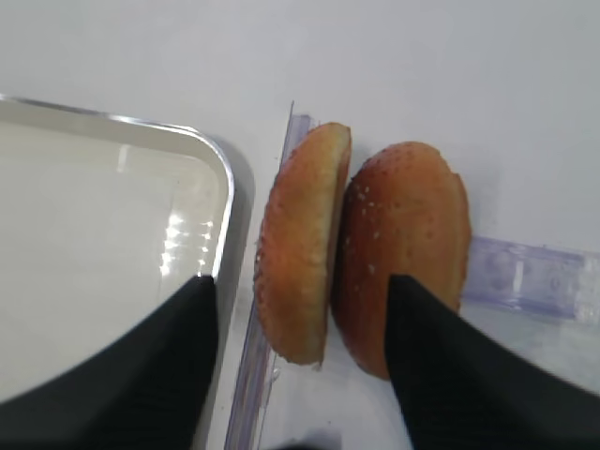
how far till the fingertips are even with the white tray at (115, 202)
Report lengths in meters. 0.120 meters
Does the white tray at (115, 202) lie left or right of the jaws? left
